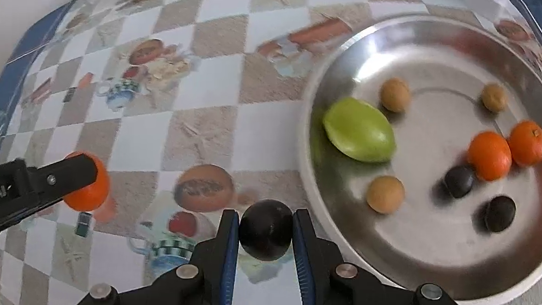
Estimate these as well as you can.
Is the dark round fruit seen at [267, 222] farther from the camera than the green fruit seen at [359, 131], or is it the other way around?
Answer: the green fruit
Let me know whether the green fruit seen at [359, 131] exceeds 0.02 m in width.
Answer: yes
